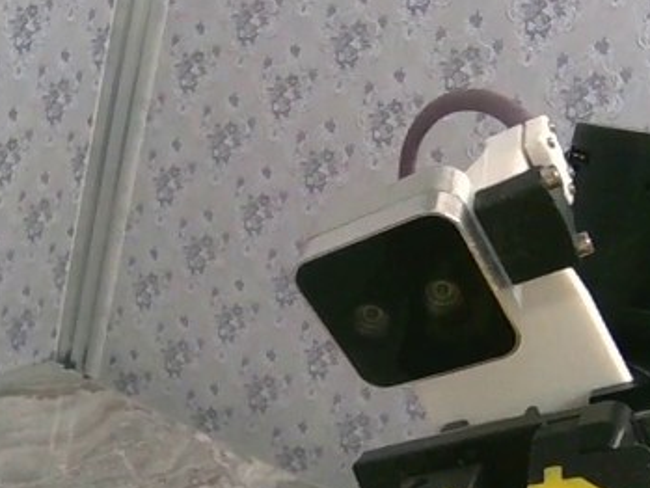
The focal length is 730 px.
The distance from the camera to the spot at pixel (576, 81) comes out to 679 mm.
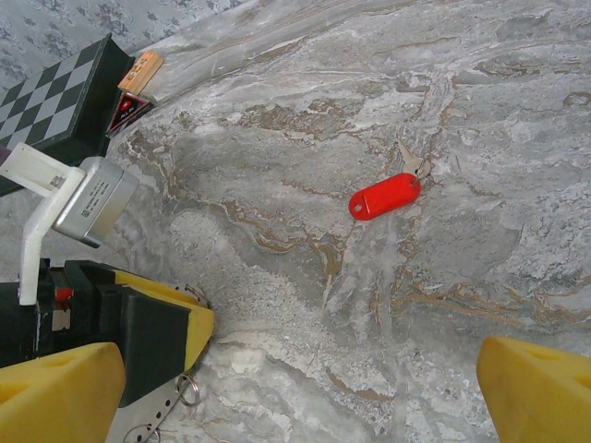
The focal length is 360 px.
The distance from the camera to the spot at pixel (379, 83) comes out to 289 mm.
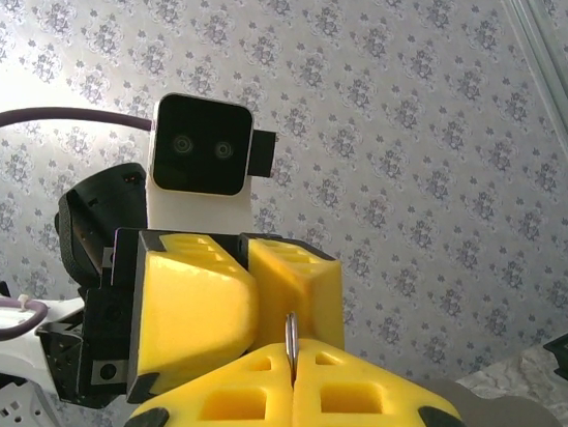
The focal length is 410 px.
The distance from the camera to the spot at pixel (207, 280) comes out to 106 mm.
